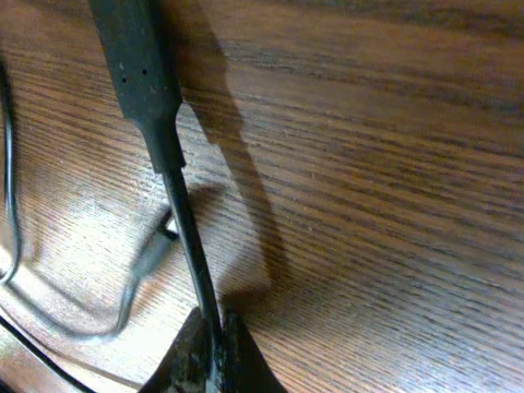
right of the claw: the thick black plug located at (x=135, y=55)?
nope
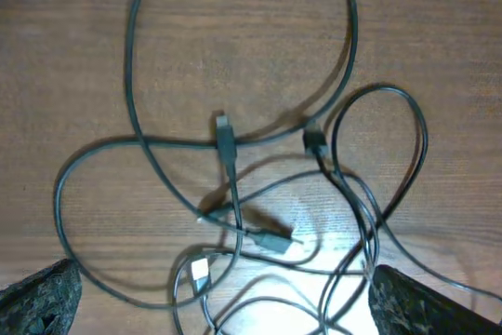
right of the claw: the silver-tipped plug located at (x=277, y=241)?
yep
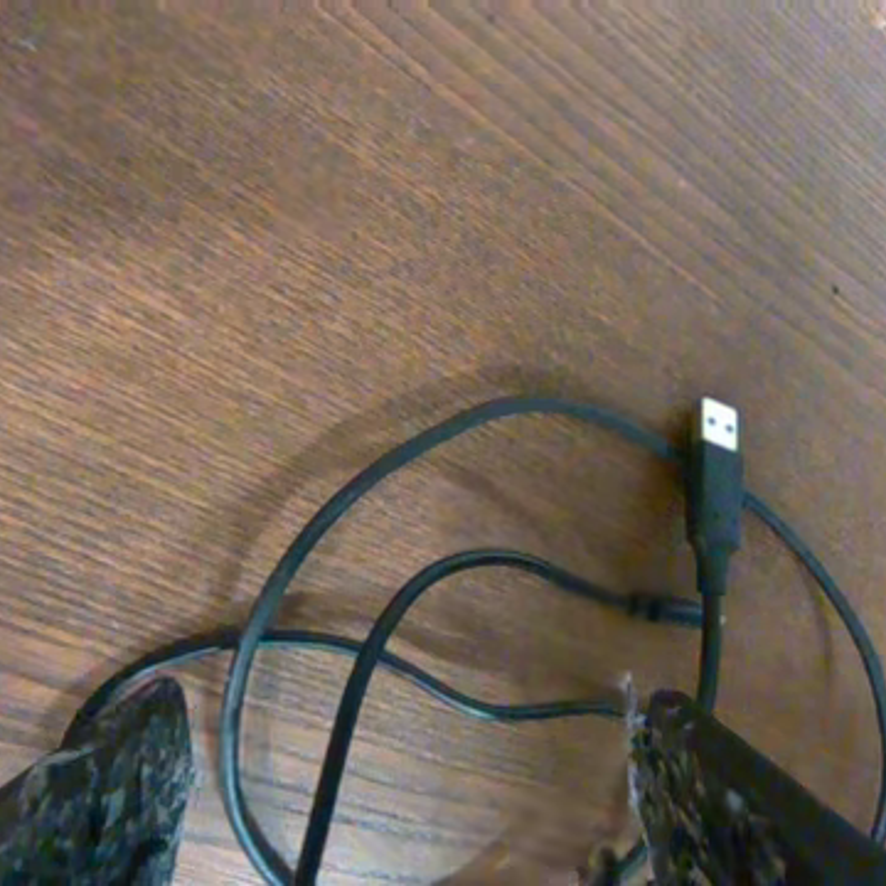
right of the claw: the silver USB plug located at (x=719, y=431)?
yep
